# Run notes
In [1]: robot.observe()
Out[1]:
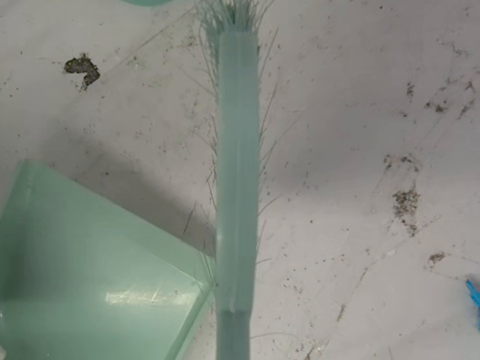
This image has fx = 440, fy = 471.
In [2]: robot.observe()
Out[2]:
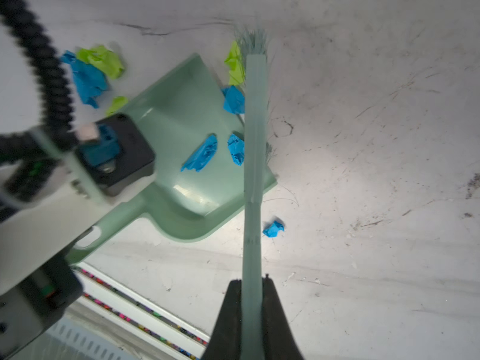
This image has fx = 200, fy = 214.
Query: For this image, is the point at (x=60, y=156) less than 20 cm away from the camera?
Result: yes
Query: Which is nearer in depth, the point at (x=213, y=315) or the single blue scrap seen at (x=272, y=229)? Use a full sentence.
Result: For the point at (x=213, y=315) versus the single blue scrap seen at (x=272, y=229), closer to the camera is the single blue scrap seen at (x=272, y=229).
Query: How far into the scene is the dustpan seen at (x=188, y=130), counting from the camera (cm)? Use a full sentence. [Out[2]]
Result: Along the camera's viewing axis, the dustpan seen at (x=188, y=130) is 22 cm out.
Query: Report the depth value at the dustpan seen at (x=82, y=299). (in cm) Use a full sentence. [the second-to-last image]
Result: The camera is separated from the dustpan seen at (x=82, y=299) by 30 cm.
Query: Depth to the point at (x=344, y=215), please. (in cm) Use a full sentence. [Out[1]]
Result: Along the camera's viewing axis, the point at (x=344, y=215) is 29 cm out.
